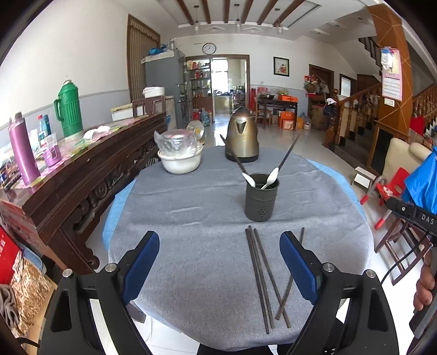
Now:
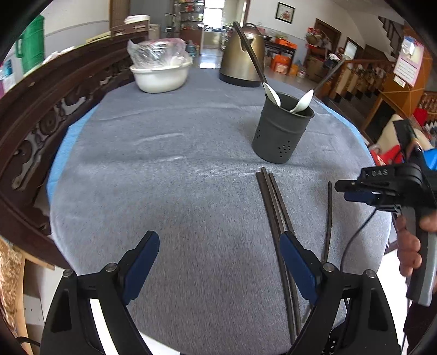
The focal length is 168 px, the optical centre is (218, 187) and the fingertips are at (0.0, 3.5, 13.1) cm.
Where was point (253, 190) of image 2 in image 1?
[242, 240]
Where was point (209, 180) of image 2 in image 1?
[215, 235]
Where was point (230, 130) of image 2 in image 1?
[230, 202]
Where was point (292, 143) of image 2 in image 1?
[268, 206]
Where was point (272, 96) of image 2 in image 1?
[249, 180]
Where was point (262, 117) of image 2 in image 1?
[246, 194]
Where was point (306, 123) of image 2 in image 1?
[275, 192]
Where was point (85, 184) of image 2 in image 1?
[135, 236]
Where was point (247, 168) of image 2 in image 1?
[240, 226]
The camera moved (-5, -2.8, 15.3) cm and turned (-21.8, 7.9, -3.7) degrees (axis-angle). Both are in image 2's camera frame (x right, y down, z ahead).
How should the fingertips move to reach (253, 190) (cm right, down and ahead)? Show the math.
Same point in image 1: (242, 240)
Lens distortion: small
With the camera's turn undone = (242, 240) rotated by (21.8, -7.9, 3.7) degrees = (217, 175)
Shift in x = 217 - 253 = -36 px
Pixels from centre = 217 - 218 = -1 px
Depth = (focal length * move right - pixels from centre * move ahead) / shift = (168 * (-5) - (-1) * 15.3) / (-36) = (-840 - (-15.3)) / (-36) = -824.7 / (-36) = 22.9 cm
Right of the camera = (x - centre x) * depth / focal length = (253 - 218) * 22.9 / 168 = 4.8 cm
Down from the camera = (y - centre y) * depth / focal length = (190 - 187) * 22.9 / 168 = 0.4 cm
From the fingertips = (right, down, depth) - fingertips = (4.8, 0.4, 22.9) - (0.0, 3.5, 13.1) = (4.8, -3.1, 9.8) cm
Is that point where the fingertips would close? no
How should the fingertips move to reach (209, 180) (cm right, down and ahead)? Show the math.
Same point in image 1: (215, 235)
Lens distortion: small
With the camera's turn undone = (215, 235) rotated by (21.8, -7.9, 3.7) degrees = (191, 169)
Shift in x = 191 - 209 = -18 px
Pixels from centre = 191 - 218 = -27 px
Depth = (focal length * move right - pixels from centre * move ahead) / shift = (168 * (-5) - (-27) * 15.3) / (-18) = (-840 - (-413.1)) / (-18) = -426.9 / (-18) = 23.7 cm
Right of the camera = (x - centre x) * depth / focal length = (209 - 218) * 23.7 / 168 = -1.3 cm
Down from the camera = (y - centre y) * depth / focal length = (180 - 187) * 23.7 / 168 = -1.0 cm
From the fingertips = (right, down, depth) - fingertips = (-1.3, -1.0, 23.7) - (0.0, 3.5, 13.1) = (-1.3, -4.5, 10.6) cm
Is that point where the fingertips would close? no
